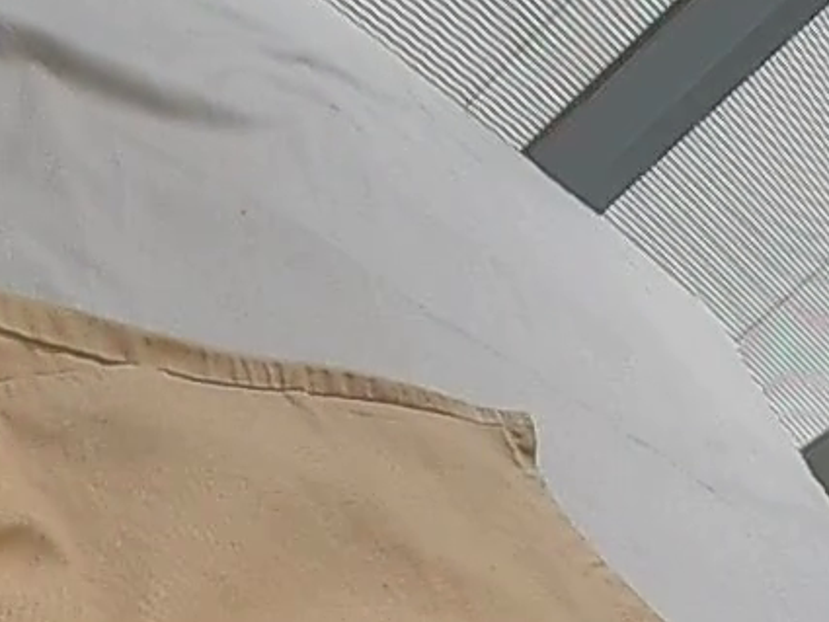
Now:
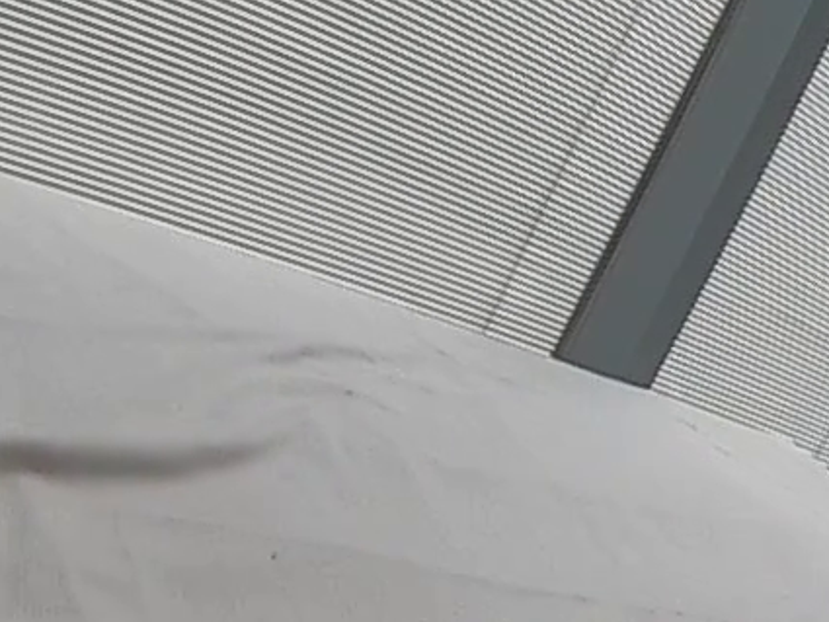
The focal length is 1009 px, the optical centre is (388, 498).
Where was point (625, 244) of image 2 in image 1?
[615, 80]
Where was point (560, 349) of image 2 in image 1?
[529, 150]
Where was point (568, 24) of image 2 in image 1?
out of view
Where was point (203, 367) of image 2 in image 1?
[209, 40]
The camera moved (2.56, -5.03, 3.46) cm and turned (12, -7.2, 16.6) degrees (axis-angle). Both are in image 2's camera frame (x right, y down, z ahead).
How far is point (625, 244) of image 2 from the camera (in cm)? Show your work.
Match in image 1: (615, 80)
Lens distortion: too large to triangulate
Depth by eye ≈ 150.2 cm
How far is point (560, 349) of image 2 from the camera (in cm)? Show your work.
Match in image 1: (529, 150)
Lens distortion: too large to triangulate
Depth by eye ≈ 155.6 cm
